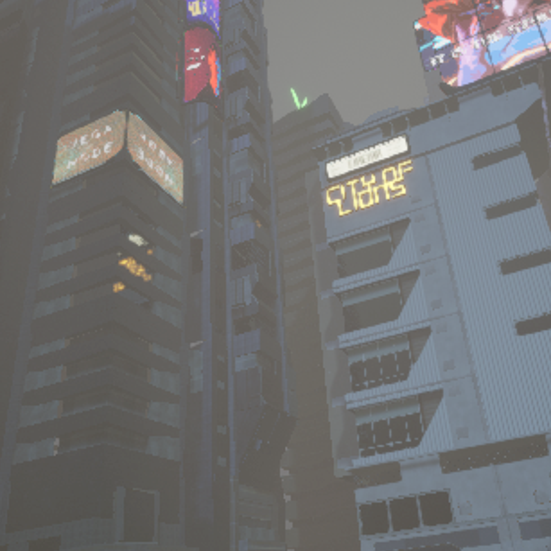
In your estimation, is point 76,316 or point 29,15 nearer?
point 76,316

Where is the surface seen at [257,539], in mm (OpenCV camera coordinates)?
(-1381, 22602, 47833)

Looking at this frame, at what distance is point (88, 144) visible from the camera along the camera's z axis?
57.2 metres

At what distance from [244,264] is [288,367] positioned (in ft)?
36.3

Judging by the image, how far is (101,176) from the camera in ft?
182

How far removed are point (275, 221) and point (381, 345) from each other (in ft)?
63.2

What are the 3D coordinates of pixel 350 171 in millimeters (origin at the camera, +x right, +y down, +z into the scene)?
(8431, -11046, 62457)

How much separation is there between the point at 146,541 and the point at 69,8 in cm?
5790

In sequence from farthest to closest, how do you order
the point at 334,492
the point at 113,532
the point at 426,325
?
the point at 334,492 > the point at 426,325 > the point at 113,532

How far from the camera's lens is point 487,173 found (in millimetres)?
54765

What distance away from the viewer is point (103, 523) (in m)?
38.4

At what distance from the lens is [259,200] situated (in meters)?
63.6

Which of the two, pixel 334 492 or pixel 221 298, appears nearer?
pixel 221 298

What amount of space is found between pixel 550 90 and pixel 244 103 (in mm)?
33458

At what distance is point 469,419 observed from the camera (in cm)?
4552

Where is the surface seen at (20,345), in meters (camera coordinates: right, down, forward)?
(-20.30, 5.87, 48.65)

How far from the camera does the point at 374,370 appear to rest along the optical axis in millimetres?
52189

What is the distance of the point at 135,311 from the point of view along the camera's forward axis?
4831cm

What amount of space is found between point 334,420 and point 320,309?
12236 millimetres

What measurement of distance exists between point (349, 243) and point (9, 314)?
104ft

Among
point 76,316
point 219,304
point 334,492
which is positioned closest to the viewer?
point 76,316

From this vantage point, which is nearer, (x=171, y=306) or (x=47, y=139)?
(x=171, y=306)

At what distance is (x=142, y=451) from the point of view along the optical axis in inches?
1766
